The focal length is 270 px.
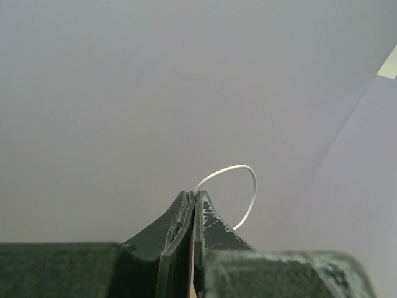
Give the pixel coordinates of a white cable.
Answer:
[254, 187]

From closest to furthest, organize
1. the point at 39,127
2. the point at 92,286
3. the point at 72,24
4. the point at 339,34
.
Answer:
the point at 92,286 < the point at 72,24 < the point at 39,127 < the point at 339,34

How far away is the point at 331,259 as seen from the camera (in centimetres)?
3.2

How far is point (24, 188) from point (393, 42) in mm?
1075

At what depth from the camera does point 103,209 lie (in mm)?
670

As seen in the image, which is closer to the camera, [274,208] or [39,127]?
[39,127]

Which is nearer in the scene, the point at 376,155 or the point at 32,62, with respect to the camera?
the point at 32,62

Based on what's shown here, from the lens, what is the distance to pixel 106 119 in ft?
1.857

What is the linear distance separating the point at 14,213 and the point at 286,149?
0.732 metres

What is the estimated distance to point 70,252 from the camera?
34mm

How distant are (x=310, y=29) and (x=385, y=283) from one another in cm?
71.0

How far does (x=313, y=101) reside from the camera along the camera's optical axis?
775 millimetres

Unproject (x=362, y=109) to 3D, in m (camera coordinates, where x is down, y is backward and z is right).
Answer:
(-0.132, -0.855, 0.541)

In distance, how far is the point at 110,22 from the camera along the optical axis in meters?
0.483

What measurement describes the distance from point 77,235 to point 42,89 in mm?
372

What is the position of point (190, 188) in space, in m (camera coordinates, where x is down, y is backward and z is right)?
(0.111, -0.744, -0.023)

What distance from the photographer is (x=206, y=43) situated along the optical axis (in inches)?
22.24

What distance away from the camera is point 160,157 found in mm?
661
